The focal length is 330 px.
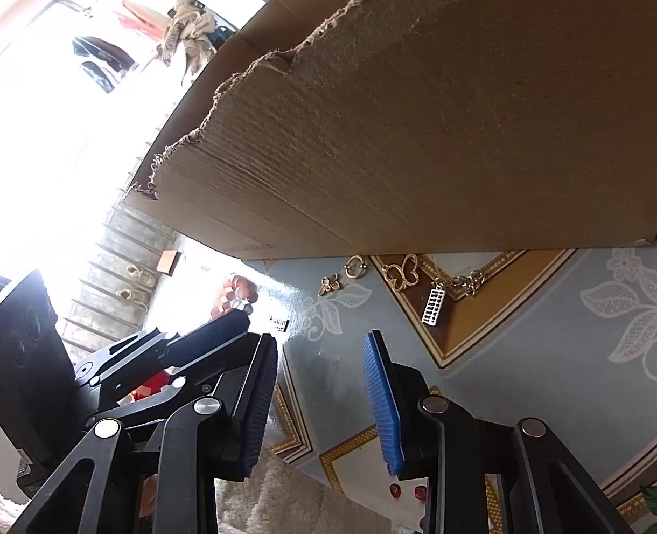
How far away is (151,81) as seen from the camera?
2100mm

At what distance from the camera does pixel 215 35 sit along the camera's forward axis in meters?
1.614

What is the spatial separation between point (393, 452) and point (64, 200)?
8.326ft

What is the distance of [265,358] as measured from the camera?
0.351 feet

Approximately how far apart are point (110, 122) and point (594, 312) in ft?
9.013

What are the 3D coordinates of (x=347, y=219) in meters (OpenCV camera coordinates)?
(0.008, -0.020, 0.134)

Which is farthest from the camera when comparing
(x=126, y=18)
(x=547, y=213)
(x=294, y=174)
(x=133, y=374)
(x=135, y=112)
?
(x=135, y=112)

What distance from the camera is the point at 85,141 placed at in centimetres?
180.9

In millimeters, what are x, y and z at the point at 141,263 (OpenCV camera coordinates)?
(-1379, -23, 2167)

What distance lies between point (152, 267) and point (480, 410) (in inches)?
99.38

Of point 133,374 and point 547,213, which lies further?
point 133,374

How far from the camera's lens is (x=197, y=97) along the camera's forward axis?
25.1 cm

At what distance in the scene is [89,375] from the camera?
0.541ft

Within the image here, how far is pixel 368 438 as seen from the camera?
12.6 centimetres

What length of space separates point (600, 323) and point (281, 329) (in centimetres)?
16.8

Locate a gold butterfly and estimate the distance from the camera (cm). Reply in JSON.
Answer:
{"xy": [401, 272], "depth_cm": 15.1}

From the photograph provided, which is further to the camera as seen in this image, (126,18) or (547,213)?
(126,18)

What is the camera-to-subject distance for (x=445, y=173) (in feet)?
0.280
